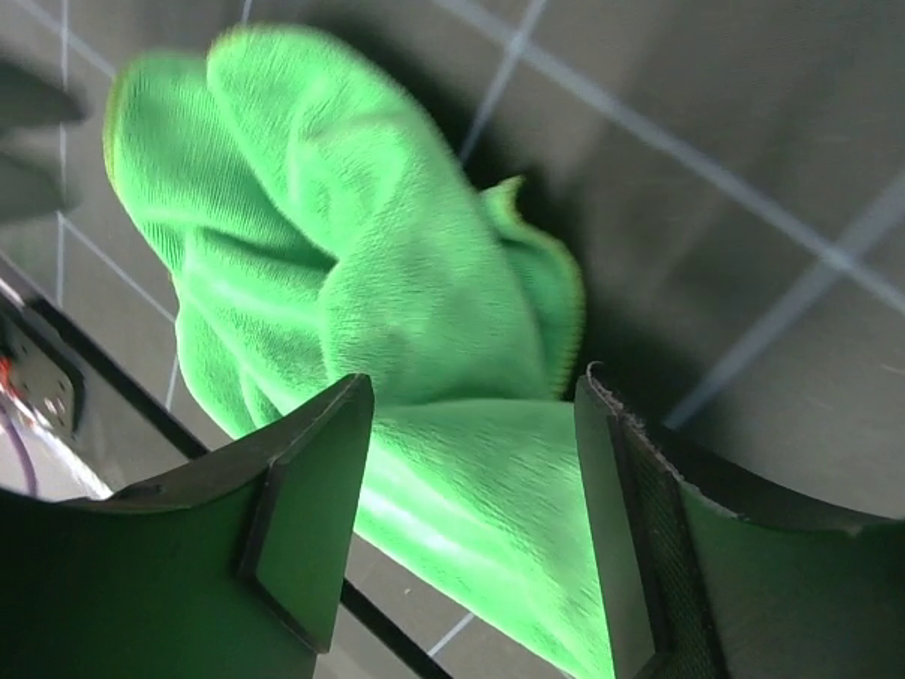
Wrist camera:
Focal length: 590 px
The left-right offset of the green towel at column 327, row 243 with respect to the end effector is 5 cm left.
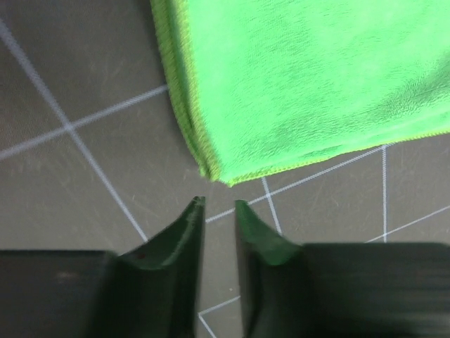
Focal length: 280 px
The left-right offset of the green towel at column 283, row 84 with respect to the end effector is 4 cm right.
